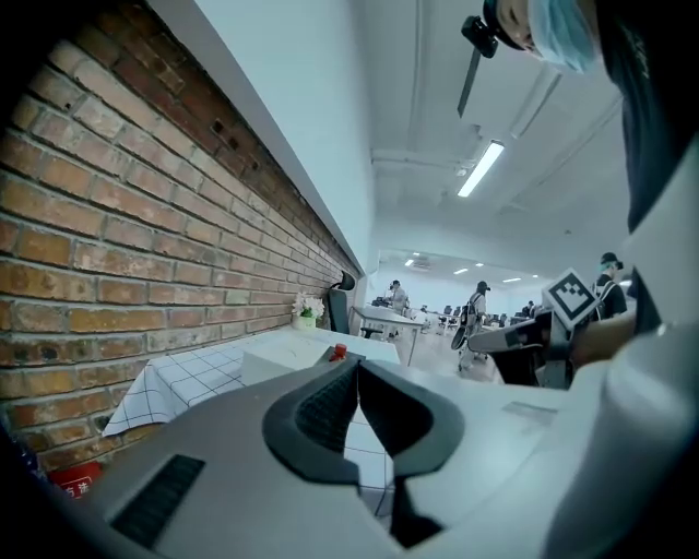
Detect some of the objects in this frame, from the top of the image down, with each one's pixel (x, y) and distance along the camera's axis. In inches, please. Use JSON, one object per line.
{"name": "black office chair", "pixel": [336, 298], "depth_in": 58.8}
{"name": "potted white flower", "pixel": [306, 309], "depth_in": 33.1}
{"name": "white table", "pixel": [386, 317], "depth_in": 94.7}
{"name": "white box", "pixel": [261, 363], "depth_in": 11.6}

